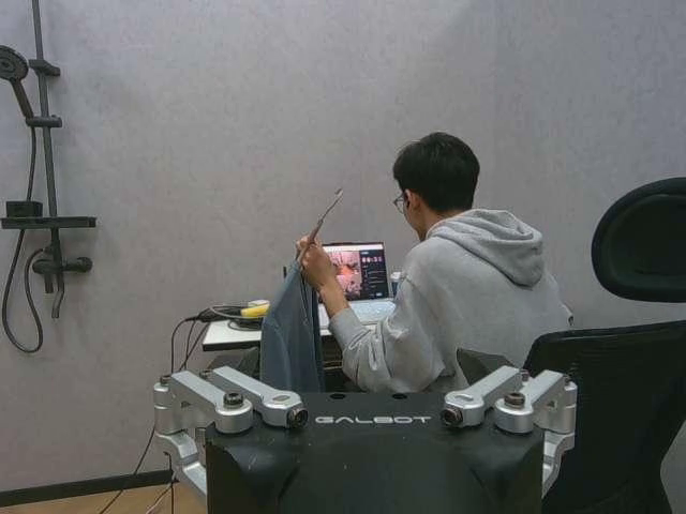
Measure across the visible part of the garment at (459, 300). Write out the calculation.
Real size ≈ 45.4 cm
Opposite edges: (341, 347), (545, 267)
Apparent size = √((545 - 341)² + (347 - 267)²) = 219 px
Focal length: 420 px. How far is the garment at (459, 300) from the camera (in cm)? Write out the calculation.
Depth = focal length × real size / apparent size = 420 × 45.4 / 219 = 87.1 cm
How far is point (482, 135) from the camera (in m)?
1.88
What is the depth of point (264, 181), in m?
1.73
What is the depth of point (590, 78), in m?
1.35
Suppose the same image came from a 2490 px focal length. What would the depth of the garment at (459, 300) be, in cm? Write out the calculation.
Depth = focal length × real size / apparent size = 2490 × 45.4 / 219 = 516.2 cm
